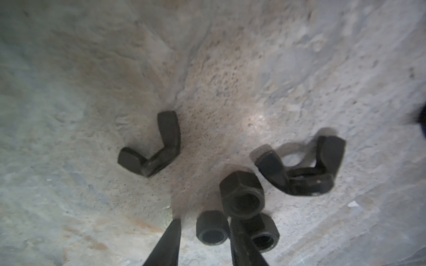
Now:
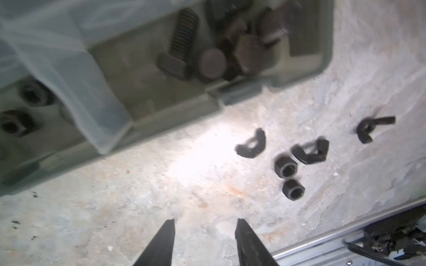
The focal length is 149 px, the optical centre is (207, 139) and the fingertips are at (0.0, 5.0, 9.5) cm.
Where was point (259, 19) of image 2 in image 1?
out of view
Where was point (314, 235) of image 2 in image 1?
out of view
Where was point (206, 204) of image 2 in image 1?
[103, 246]
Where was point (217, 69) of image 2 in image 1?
out of view
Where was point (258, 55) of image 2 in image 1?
out of view
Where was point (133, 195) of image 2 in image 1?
out of view
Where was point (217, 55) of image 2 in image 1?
out of view
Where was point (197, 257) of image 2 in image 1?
out of view
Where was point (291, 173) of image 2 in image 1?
[252, 208]
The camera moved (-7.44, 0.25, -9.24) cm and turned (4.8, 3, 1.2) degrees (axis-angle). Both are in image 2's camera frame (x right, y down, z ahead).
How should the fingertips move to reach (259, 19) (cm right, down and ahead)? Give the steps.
Same point in image 1: out of view, so can't triangulate
Depth by eye ~ 10.7 cm
Right of the camera ~ 3.7 cm
Down from the camera ~ -8.1 cm
From the fingertips = (right, down, depth) - fingertips = (3.7, -8.1, 10.7) - (0.0, 5.0, 9.5) = (3.7, -13.1, 1.2) cm
Would closing now pinch that exact spot? no
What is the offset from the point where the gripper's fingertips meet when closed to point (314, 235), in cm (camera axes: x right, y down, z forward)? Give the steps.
Same point in image 1: out of view, so can't triangulate
Depth by eye ~ 22.9 cm
Right of the camera ~ 16.7 cm
Down from the camera ~ 13.8 cm
From the fingertips = (right, down, depth) - fingertips = (16.7, 13.8, 22.9) - (0.0, 5.0, 9.5) = (16.7, 8.8, 13.4) cm
Would closing now pinch that exact spot? no
